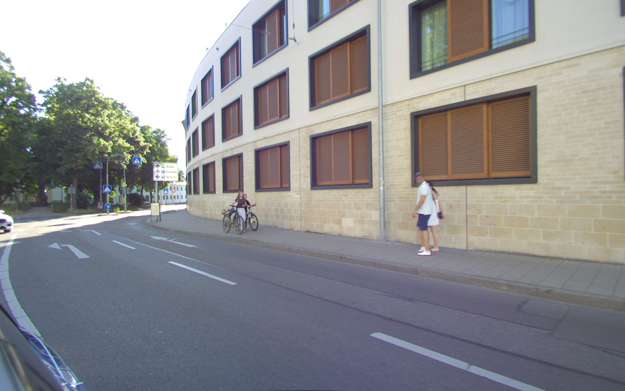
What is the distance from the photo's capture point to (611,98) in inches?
241

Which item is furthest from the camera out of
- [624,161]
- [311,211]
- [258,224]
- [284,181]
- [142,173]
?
[142,173]

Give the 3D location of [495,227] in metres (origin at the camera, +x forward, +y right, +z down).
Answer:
(7.70, 4.46, 0.75)

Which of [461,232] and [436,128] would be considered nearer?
[461,232]

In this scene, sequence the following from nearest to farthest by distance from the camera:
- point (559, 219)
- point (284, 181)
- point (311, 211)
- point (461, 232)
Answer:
point (559, 219), point (461, 232), point (311, 211), point (284, 181)

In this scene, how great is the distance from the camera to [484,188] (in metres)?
7.83

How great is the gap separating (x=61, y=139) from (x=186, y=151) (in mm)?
17762

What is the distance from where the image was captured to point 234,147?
1820 centimetres

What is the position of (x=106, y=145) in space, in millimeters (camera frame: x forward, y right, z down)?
(38218, -23614, -5600)

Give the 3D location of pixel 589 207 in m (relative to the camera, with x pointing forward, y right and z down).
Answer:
(6.40, 5.55, 0.24)

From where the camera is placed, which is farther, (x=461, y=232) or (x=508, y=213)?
(x=461, y=232)

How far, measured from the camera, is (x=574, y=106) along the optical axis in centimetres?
654

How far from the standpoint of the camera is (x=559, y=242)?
678 cm

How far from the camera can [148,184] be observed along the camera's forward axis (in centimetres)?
7586

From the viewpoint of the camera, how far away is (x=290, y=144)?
1364 centimetres

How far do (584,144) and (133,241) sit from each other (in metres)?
14.3

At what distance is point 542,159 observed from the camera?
22.9 feet

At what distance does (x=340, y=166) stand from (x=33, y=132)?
37.8 meters

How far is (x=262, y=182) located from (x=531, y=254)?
11420 millimetres

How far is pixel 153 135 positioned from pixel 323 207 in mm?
65568

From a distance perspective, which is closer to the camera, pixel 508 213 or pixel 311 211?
pixel 508 213

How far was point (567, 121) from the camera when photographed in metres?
6.64

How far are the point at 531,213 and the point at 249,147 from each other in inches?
493
